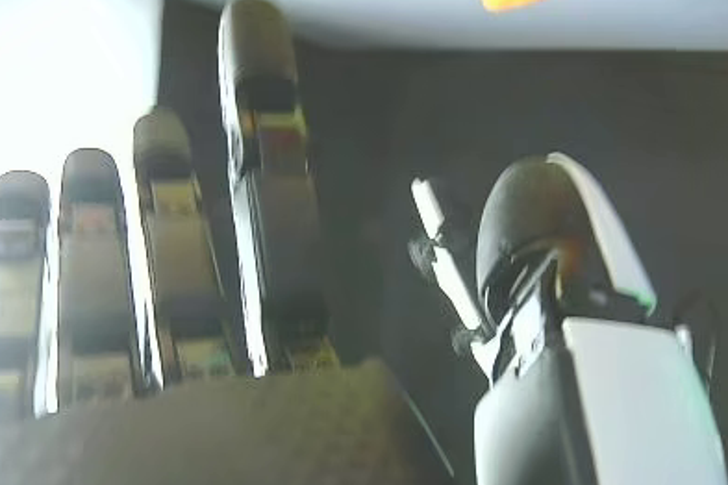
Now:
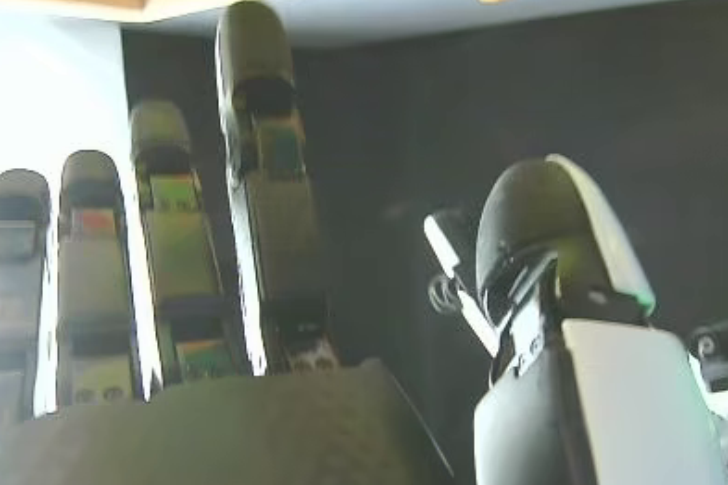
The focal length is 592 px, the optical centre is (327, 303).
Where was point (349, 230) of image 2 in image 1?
[333, 219]
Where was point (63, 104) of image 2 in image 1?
[100, 49]
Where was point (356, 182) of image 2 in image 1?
[346, 175]
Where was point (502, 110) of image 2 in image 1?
[488, 126]
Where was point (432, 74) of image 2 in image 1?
[429, 85]
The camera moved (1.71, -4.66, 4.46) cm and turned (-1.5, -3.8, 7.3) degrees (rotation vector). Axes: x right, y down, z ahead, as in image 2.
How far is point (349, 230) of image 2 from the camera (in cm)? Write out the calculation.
Match in image 1: (333, 219)
Lens distortion: small
With the camera's turn undone = (333, 219) rotated by (1.5, 3.8, -7.3) degrees = (361, 200)
Shift in y = 200 − 230 = -30 px
Pixels from centre = 200 − 303 = -103 px
Depth = (focal length × move down − pixels from centre × move ahead) ÷ shift = (592 × (-4.66) − (-103) × 4.46) ÷ (-30) = (-2758.72 − (-459.38)) ÷ (-30) = -2299.34 ÷ (-30) = 76.6 cm
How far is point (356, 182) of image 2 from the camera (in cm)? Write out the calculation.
Match in image 1: (346, 175)
Lens distortion: small
With the camera's turn undone = (346, 175) rotated by (1.5, 3.8, -7.3) degrees = (368, 154)
Shift in y = 154 − 182 = -28 px
Pixels from centre = 154 − 303 = -149 px
Depth = (focal length × move down − pixels from centre × move ahead) ÷ shift = (592 × (-4.66) − (-149) × 4.46) ÷ (-28) = (-2758.72 − (-664.54)) ÷ (-28) = -2094.18 ÷ (-28) = 74.8 cm
